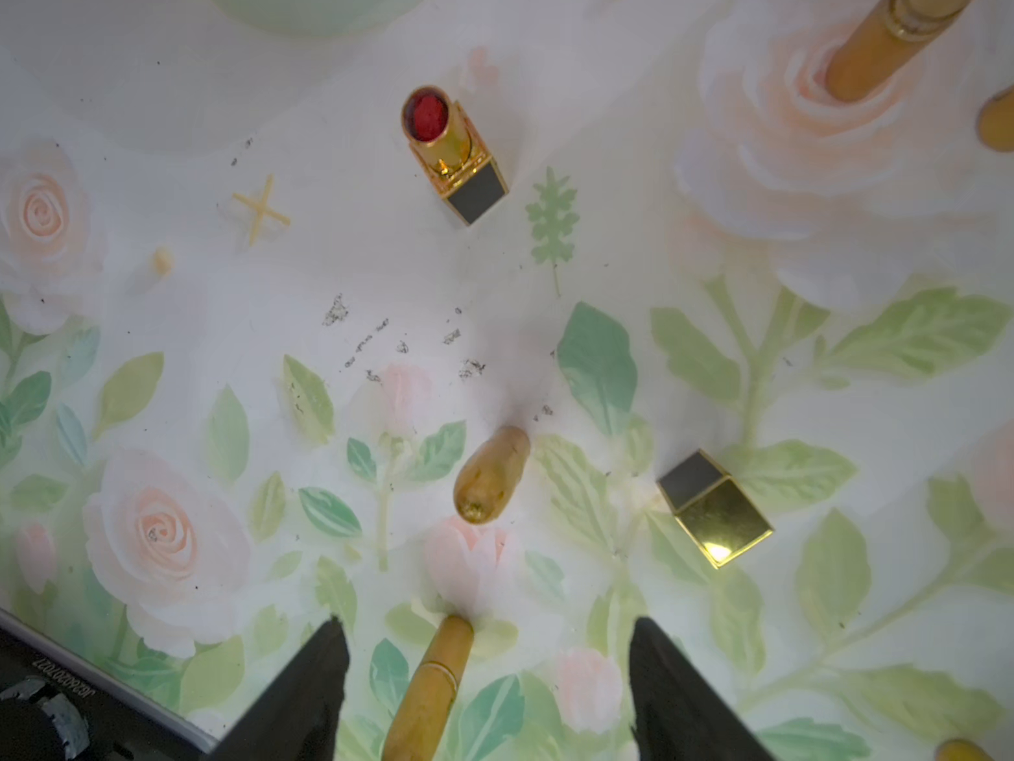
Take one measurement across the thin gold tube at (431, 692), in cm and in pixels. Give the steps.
True size ≈ 1.9 cm
Edge pixels: (409, 683), (454, 702)
Size in pixels = √((454 - 409)² + (702 - 683)²) = 49 px
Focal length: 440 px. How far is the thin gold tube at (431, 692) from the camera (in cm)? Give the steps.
Distance from the camera = focal length · true size / size in pixels = 440 · 1.9 / 49 = 17.1 cm
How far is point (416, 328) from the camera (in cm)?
20.0
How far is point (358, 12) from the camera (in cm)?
19.2
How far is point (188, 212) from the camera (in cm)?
22.0
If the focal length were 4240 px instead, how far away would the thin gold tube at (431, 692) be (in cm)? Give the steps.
Distance from the camera = focal length · true size / size in pixels = 4240 · 1.9 / 49 = 164.4 cm
